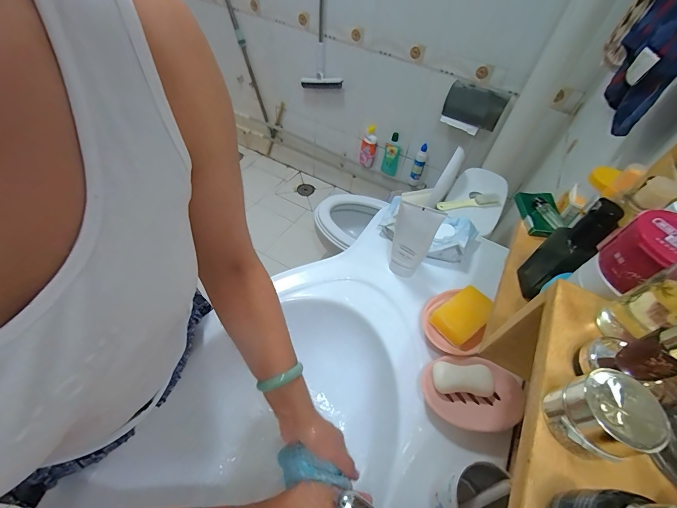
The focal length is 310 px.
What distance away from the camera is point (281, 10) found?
148.8 cm

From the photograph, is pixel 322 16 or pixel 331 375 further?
pixel 322 16

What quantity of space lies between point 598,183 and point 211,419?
0.693 meters

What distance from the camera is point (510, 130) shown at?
129.5 centimetres

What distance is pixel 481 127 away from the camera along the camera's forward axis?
1238 millimetres

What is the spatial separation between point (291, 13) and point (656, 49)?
1515 mm

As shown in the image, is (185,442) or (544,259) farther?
(185,442)

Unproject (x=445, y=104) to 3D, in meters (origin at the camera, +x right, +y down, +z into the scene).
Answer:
(0.466, -0.656, 1.342)

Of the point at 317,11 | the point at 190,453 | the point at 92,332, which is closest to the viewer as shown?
the point at 92,332

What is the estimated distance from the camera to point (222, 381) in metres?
0.521

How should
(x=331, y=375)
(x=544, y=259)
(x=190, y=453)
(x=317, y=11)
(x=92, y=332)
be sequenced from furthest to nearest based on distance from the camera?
(x=317, y=11) > (x=331, y=375) > (x=190, y=453) > (x=544, y=259) > (x=92, y=332)

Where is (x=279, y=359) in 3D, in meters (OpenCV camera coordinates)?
(-0.079, 0.142, 0.414)

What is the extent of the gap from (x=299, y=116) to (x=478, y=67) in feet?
3.215

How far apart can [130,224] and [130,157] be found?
0.138ft

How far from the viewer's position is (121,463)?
42.0 cm

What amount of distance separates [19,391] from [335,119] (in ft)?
5.704

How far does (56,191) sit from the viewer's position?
163 mm

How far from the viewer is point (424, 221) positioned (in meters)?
0.529

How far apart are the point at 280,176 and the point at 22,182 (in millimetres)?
1993

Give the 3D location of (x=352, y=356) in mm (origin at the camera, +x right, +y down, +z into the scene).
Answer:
(27, 193, 577)

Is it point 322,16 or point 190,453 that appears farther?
point 322,16

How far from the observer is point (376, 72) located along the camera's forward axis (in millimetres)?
1434

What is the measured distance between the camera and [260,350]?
0.409 meters
